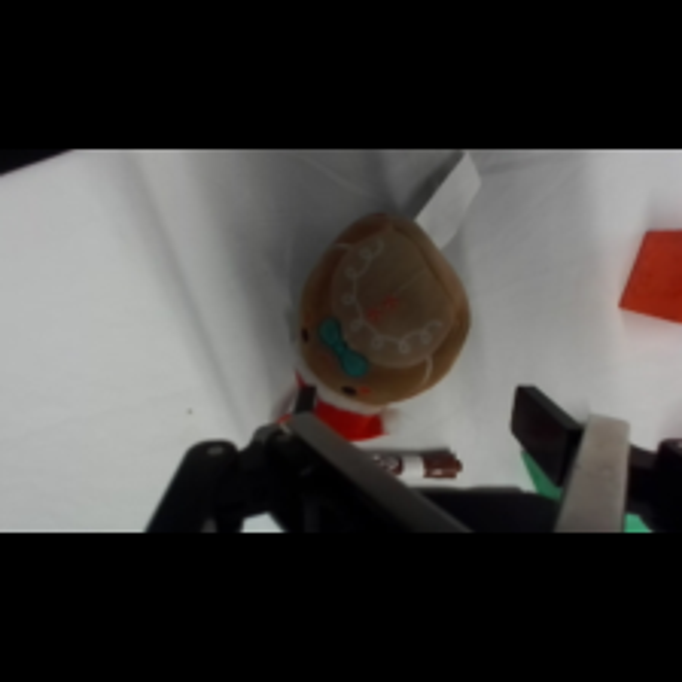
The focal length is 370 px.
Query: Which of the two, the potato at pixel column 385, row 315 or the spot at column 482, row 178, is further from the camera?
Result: spot at column 482, row 178
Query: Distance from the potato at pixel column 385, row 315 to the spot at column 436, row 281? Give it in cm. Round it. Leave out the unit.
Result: 3
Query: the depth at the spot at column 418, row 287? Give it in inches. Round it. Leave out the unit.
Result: 7
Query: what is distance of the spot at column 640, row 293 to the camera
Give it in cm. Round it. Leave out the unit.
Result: 25
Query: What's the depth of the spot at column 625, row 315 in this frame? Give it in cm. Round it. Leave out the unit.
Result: 27
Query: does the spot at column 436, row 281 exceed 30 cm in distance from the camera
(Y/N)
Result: N
